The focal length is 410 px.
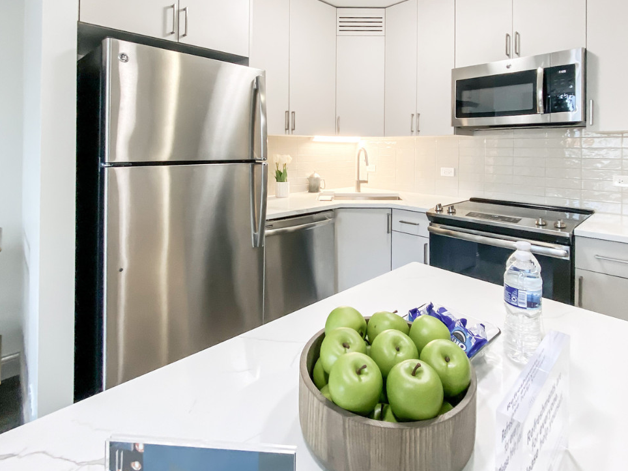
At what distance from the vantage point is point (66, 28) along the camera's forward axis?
1.64m

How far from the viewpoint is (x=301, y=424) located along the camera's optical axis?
23.5 inches

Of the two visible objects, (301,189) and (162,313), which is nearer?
(162,313)

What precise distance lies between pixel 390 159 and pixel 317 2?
1.40m

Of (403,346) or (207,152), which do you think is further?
(207,152)

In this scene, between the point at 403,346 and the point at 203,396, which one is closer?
the point at 403,346

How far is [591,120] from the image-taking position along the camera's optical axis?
7.05 feet

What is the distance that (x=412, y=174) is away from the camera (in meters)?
3.49

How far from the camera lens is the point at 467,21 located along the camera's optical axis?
8.69 ft

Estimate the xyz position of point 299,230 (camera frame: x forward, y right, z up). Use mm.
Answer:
(2646, -87, 36)

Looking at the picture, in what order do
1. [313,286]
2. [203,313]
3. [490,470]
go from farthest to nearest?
[313,286] → [203,313] → [490,470]

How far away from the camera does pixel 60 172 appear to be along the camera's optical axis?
170 cm

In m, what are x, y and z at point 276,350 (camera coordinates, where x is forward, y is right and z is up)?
(0.90, -0.08, -0.25)

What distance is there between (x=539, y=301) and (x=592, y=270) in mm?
1416

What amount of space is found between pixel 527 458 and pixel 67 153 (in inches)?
73.2

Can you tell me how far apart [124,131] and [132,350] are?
3.02ft

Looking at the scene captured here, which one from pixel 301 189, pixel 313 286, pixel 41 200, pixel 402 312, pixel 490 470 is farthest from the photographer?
pixel 301 189

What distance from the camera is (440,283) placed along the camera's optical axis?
4.30 ft

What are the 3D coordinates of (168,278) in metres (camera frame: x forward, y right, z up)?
(1.86, -0.65, -0.19)

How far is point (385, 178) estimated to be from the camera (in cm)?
370

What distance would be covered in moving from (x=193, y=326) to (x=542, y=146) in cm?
242

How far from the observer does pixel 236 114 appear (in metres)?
2.00

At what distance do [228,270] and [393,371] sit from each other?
1.65 meters
